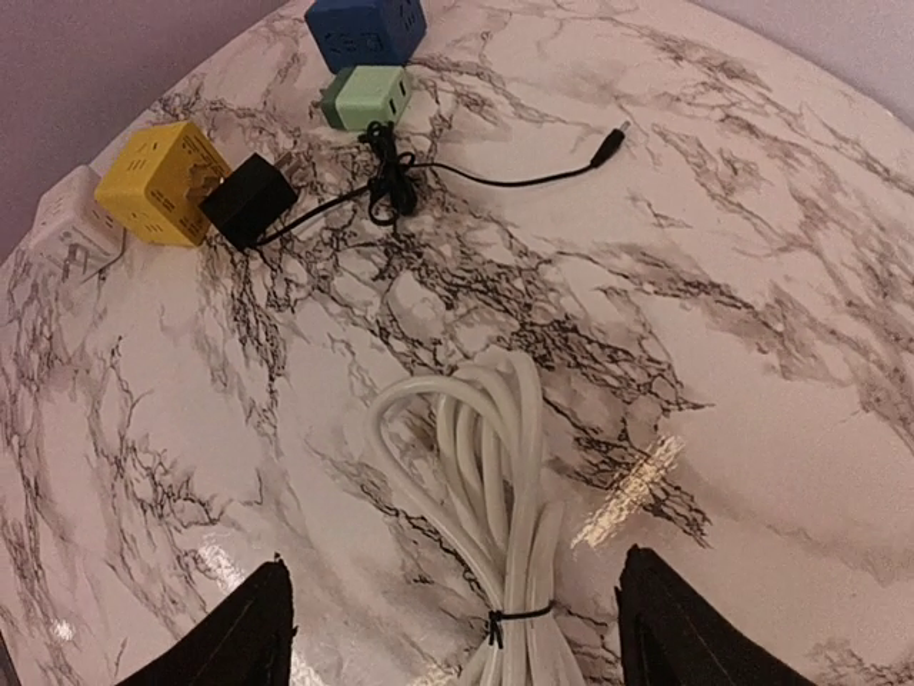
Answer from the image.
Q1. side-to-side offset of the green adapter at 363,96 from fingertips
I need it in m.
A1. left: 0.049

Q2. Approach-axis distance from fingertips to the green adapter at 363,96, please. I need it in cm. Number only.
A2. 24.3

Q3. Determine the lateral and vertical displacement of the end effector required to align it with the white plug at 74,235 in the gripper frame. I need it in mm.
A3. left: 252 / up: 35

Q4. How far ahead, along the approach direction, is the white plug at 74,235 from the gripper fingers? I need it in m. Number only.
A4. 0.209

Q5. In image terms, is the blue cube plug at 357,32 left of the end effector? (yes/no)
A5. Yes

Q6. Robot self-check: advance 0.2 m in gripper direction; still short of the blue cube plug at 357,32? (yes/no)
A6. Yes

